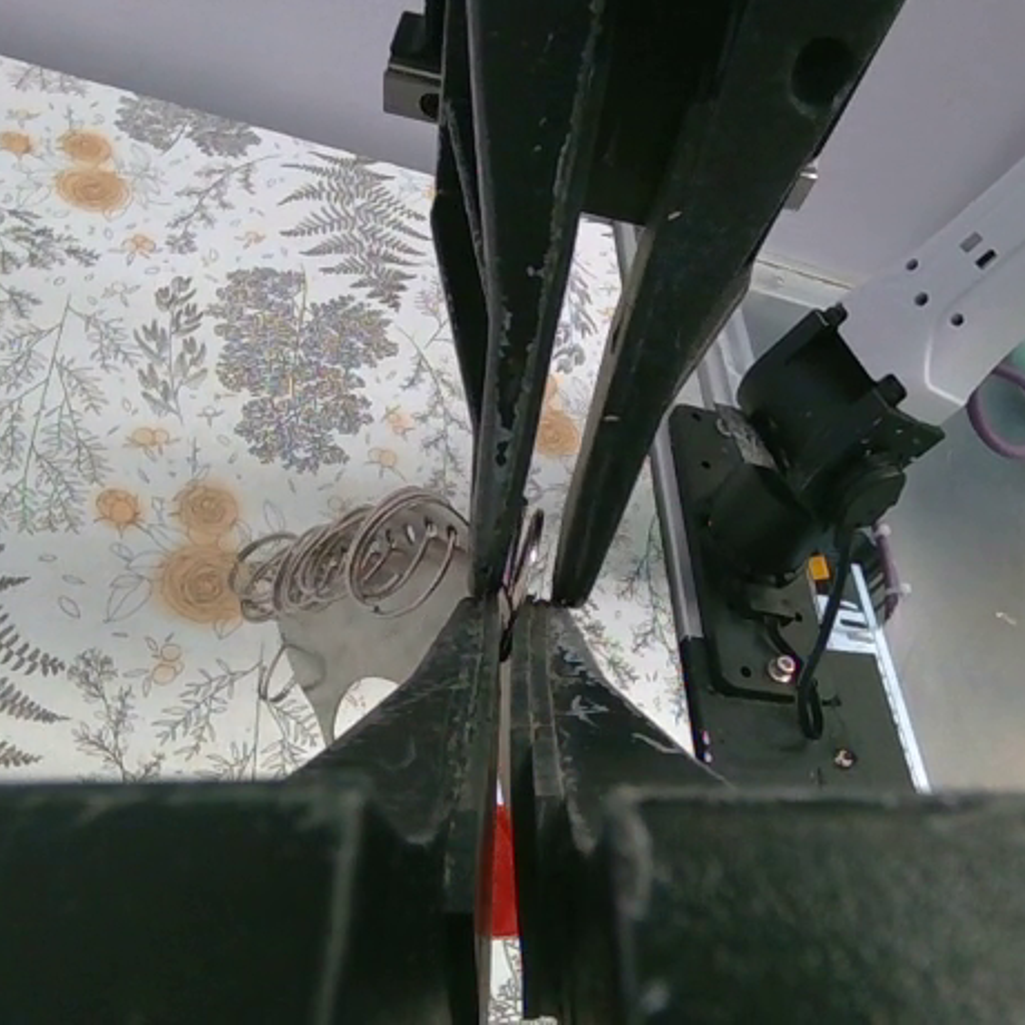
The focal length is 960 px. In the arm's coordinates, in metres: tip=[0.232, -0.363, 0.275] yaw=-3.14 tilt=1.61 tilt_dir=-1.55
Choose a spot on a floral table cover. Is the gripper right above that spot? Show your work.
Floral table cover: at (18, 333)
Spot straight below the gripper: (518, 620)
Error right in the image ~ -0.189 m
Error up in the image ~ 0.296 m
Image right, in the arm's axes = (cos(yaw), sin(yaw)) = (cos(-3.14), sin(-3.14)) = (-1.000, -0.002)
Image up, in the arm's axes = (-sin(yaw), cos(yaw)) = (0.002, -1.000)
Move = error right * image right + error up * image up = -0.189 * (-1.000, -0.002) + 0.296 * (0.002, -1.000) = (0.190, -0.296) m
Goal = tip + move = (0.232, -0.363) + (0.190, -0.296) = (0.422, -0.659) m
Length of the move = sqrt(0.190**2 + (-0.296)**2) = 0.352 m
Lined up (within 0.02 m)? 0.352 >= 0.02, so no
